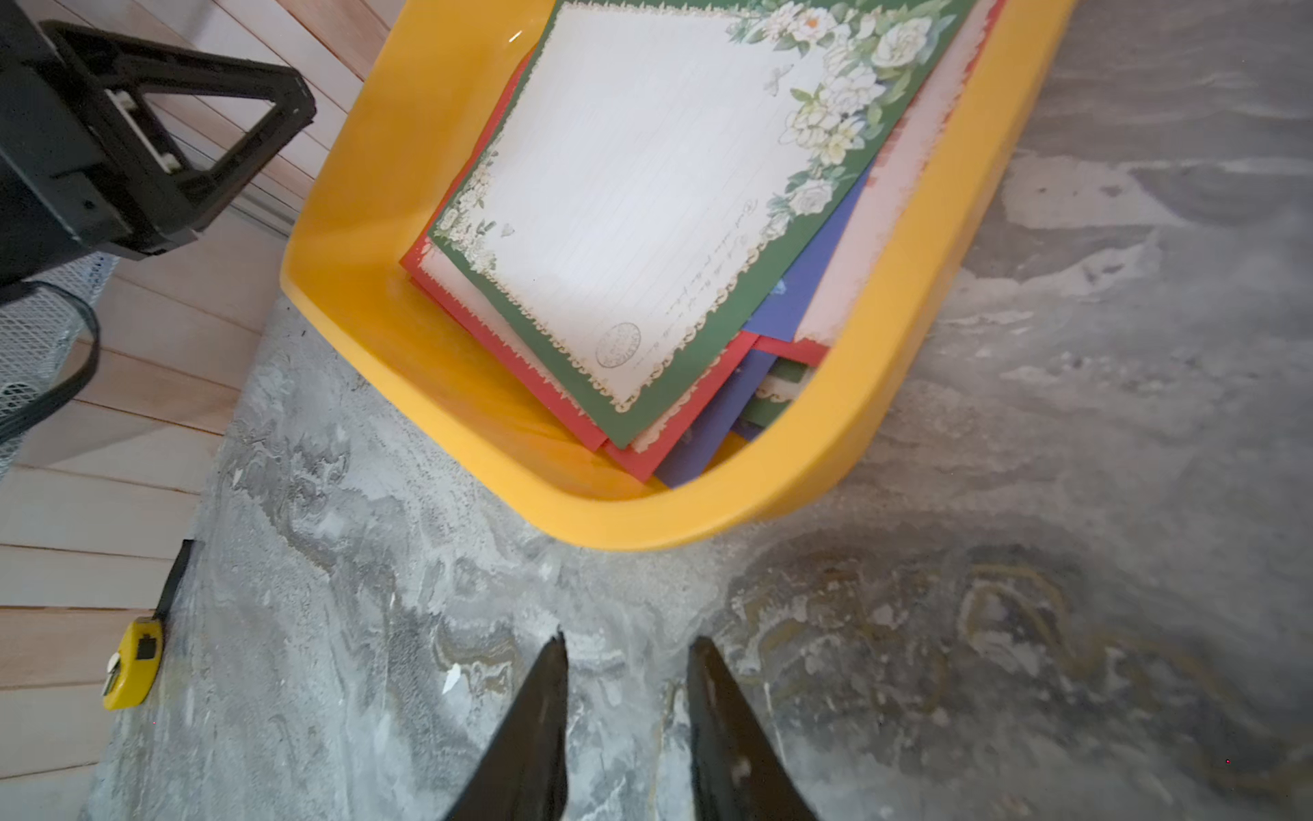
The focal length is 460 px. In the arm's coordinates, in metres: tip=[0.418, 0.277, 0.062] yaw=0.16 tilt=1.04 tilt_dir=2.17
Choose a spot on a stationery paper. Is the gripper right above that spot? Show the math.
Stationery paper: pixel (690, 132)
Going straight down, the gripper lands at: (730, 657)
Gap right in the image ~ 0.008 m, ignoring height (the point only appears left of the landing spot because of the viewpoint)
Gap up in the image ~ 0.175 m
Image right, in the arm's axes = (cos(yaw), sin(yaw)) = (cos(0.16), sin(0.16)) = (0.987, 0.159)
Image up, in the arm's axes = (-sin(yaw), cos(yaw)) = (-0.159, 0.987)
Move = gap right * image right + gap up * image up = 0.008 * (0.987, 0.159) + 0.175 * (-0.159, 0.987) = (-0.020, 0.174) m
Target = tip + move = (0.418, 0.277) + (-0.020, 0.174) = (0.398, 0.451) m
Distance to move = sqrt((-0.020)**2 + 0.174**2) = 0.175 m
Lined up (within 0.02 m)? 0.175 >= 0.02, so no
